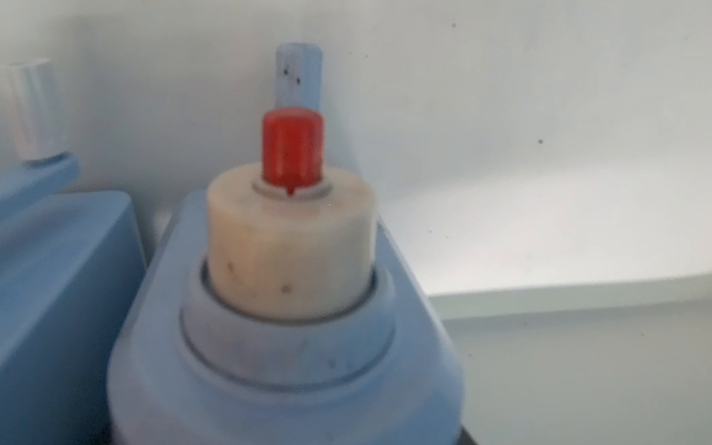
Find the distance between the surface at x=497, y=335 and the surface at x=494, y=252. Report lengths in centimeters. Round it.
3 cm.
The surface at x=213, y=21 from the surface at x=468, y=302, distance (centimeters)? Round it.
12 cm.
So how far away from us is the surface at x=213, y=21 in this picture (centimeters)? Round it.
11 cm.
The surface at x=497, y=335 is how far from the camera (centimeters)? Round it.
17 cm.
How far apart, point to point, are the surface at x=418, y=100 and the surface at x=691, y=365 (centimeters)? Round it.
12 cm.
